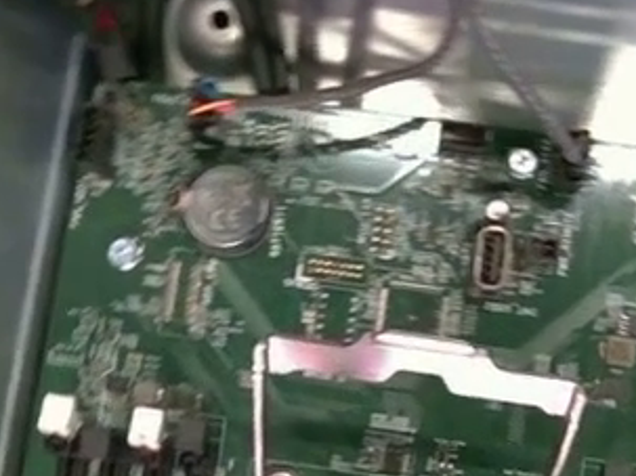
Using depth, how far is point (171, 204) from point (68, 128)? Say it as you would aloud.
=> Three centimetres.
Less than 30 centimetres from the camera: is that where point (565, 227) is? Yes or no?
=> Yes.
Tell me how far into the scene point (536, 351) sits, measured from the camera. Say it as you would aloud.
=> Twenty centimetres.
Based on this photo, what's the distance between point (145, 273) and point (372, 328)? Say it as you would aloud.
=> Six centimetres.
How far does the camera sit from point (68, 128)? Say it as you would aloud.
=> Twenty-one centimetres.
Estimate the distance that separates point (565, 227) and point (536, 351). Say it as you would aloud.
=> Three centimetres.
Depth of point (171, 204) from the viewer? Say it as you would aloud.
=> Twenty-one centimetres.
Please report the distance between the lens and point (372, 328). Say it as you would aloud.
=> Twenty centimetres.
